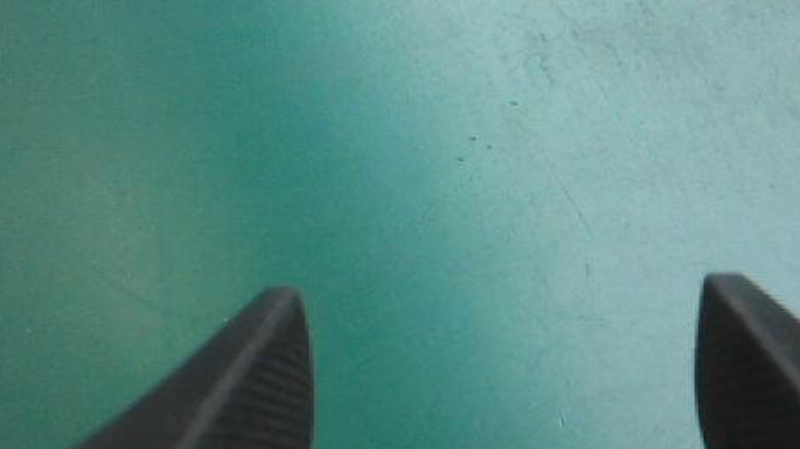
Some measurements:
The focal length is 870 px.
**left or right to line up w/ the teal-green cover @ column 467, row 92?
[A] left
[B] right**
[A] left

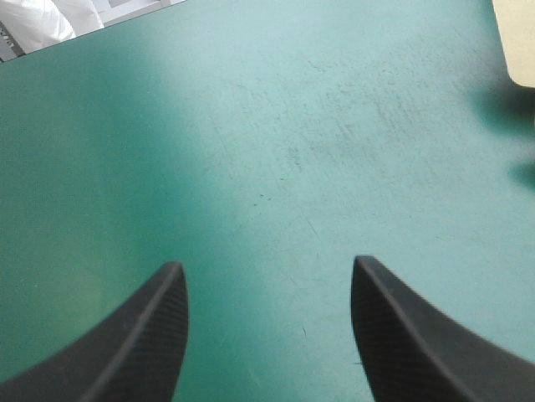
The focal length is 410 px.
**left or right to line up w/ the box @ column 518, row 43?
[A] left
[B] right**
[B] right

